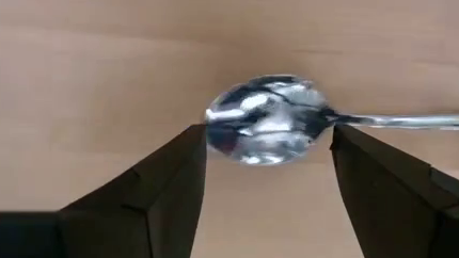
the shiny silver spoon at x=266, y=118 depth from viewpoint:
4.8 inches
